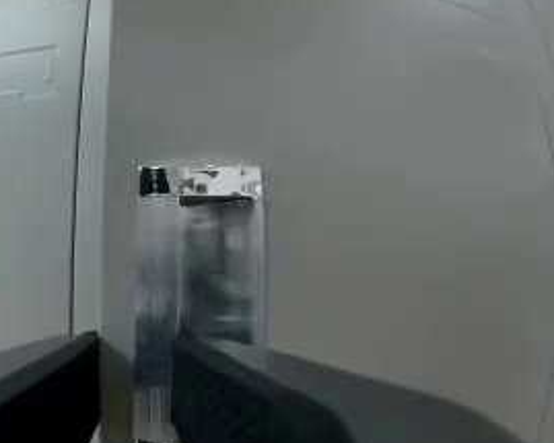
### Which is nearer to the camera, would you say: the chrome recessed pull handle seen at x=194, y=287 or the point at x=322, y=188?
the chrome recessed pull handle seen at x=194, y=287

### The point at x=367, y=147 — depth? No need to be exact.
~6 inches

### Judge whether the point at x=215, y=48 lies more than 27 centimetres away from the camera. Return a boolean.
false

